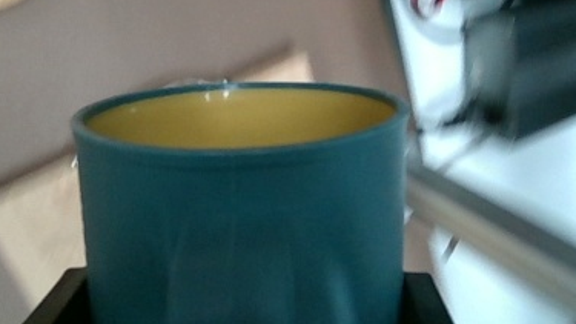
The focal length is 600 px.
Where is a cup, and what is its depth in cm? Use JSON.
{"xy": [244, 203], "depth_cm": 10.4}
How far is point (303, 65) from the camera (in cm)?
44.7
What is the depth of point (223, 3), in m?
0.42
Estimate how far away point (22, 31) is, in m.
0.36
